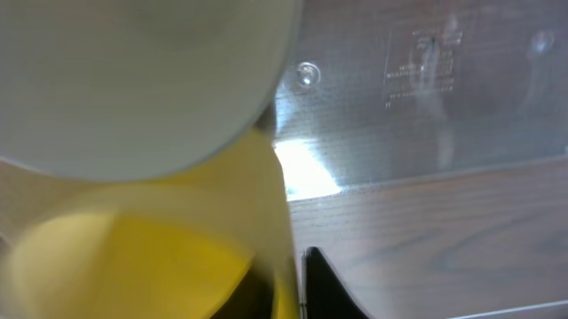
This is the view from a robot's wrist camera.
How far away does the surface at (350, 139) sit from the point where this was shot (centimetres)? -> ~16.7 centimetres
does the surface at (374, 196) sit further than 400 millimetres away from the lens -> nope
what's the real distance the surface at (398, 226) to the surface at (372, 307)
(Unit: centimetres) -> ~11.0 centimetres
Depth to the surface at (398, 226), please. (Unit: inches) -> ~8.4 inches
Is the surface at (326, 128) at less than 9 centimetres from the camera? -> nope
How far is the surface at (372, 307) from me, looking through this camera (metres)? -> ~0.274 metres
